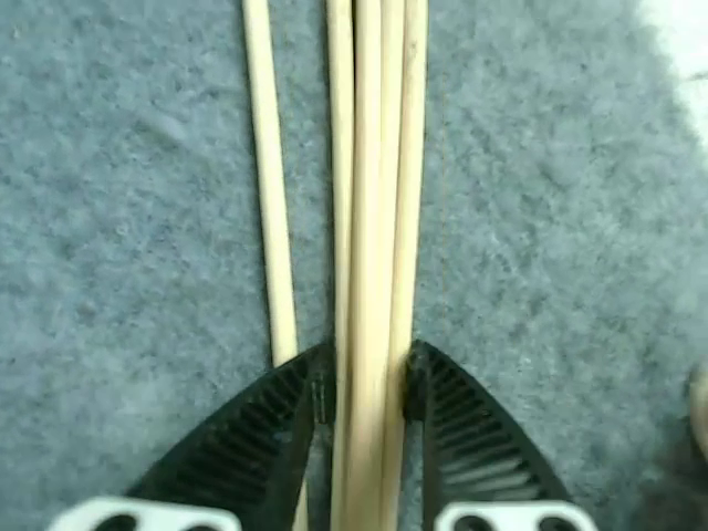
camera depth of the point at (641, 285) (centimetres):
12.5
the point at (644, 141) depth value (centimetres):
12.6
the point at (155, 492) distance from lens (centimetres):
7.9
the point at (492, 407) vs the point at (539, 248) farther:
point at (539, 248)
the point at (522, 287) depth value (centimetres):
12.4
the point at (539, 248) to the point at (155, 492) straight line (centimetres):
9.7
